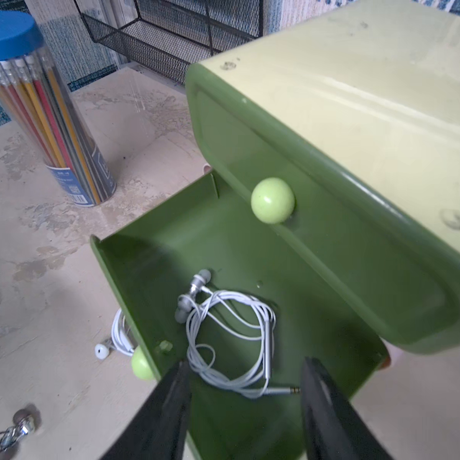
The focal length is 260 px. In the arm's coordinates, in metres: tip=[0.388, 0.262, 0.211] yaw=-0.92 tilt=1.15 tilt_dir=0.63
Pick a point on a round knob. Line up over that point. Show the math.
Round knob: pixel (271, 198)
Spot straight below the gripper: (240, 414)
Error right in the picture: about 0.012 m
Error up in the picture: about 0.078 m
Picture right, in the arm's axes = (cos(yaw), sin(yaw)) = (cos(-0.92), sin(-0.92)) = (0.606, -0.796)
Picture up, in the arm's axes = (-sin(yaw), cos(yaw)) = (0.796, 0.606)
Move = error right * picture right + error up * picture up = 0.012 * (0.606, -0.796) + 0.078 * (0.796, 0.606) = (0.069, 0.038) m
Target = tip + move = (0.388, 0.262) + (0.069, 0.038) = (0.457, 0.300) m
Distance to move = sqrt(0.069^2 + 0.038^2) = 0.079 m
Lined up already (within 0.02 m)? 0.079 >= 0.02, so no
